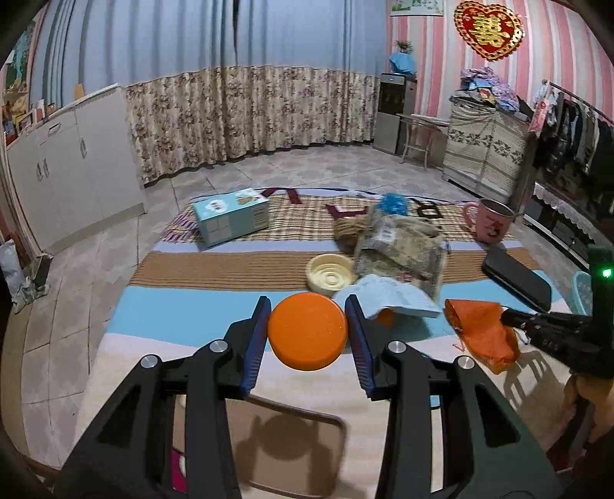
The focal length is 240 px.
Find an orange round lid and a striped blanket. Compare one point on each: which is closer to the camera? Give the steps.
Orange round lid: at (307, 330), depth ~ 9.6 cm
Striped blanket: at (184, 318), depth ~ 23.0 cm
Comparison: 9.6 < 23.0
Closer to the camera: orange round lid
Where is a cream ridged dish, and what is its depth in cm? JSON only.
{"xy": [330, 274], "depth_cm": 28.9}
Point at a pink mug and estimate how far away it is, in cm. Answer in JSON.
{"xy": [489, 224], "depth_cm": 33.5}
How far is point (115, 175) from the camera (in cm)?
116.7
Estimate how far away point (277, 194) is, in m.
0.46
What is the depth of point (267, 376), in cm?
18.6
